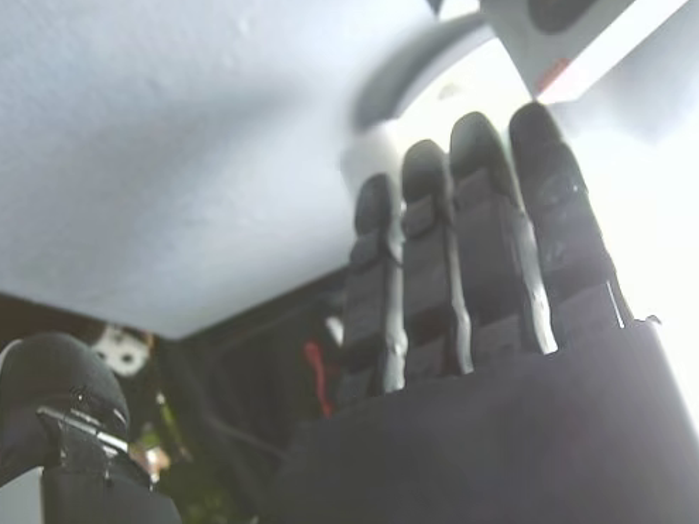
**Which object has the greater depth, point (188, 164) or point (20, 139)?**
point (188, 164)

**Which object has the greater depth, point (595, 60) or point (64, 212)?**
point (64, 212)

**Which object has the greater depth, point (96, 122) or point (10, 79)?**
point (96, 122)

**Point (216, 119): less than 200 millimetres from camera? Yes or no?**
no

